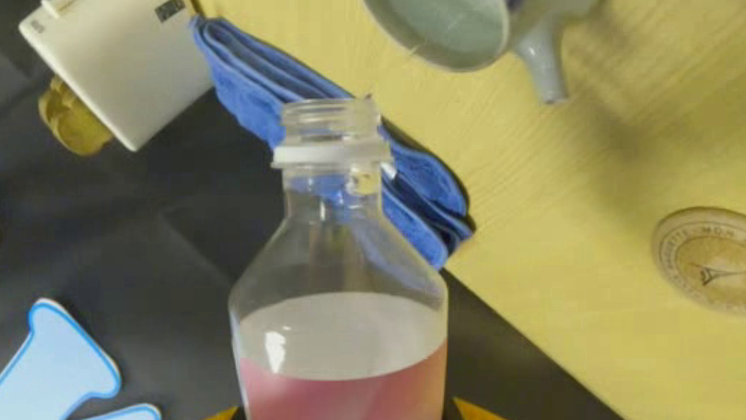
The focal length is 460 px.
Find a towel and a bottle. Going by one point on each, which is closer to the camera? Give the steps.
Towel: at (258, 74), depth ≈ 42.1 cm
Bottle: at (336, 296), depth ≈ 10.3 cm
Comparison: 10.3 < 42.1
Closer: bottle
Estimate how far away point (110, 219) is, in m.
0.496
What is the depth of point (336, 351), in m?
0.099
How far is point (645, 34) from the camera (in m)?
0.155
